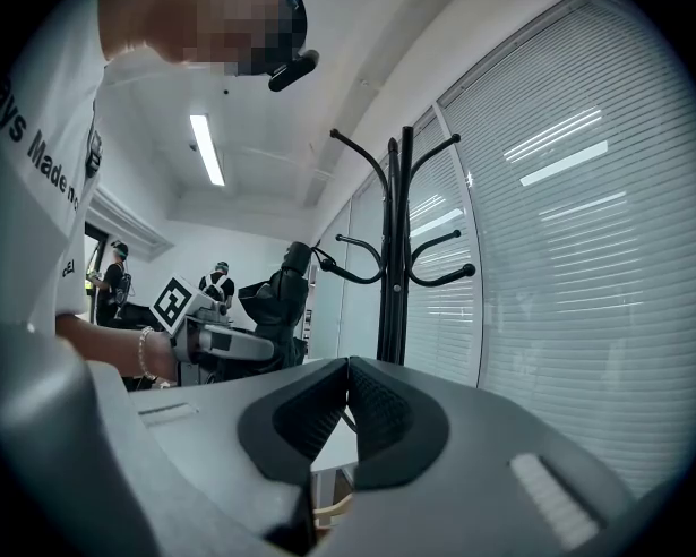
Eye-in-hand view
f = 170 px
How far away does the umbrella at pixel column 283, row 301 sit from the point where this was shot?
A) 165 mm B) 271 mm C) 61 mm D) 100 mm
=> B
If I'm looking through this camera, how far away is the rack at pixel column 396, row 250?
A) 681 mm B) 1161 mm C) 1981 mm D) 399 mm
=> D
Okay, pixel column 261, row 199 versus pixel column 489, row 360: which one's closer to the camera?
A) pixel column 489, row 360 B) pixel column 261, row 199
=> A
